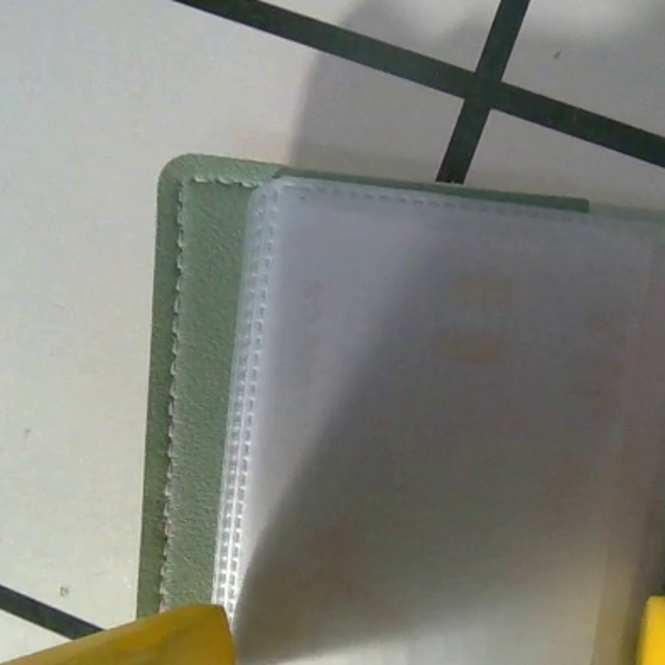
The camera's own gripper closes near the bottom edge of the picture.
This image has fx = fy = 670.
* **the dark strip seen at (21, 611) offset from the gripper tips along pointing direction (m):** 0.013
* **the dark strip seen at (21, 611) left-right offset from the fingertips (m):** left 0.068
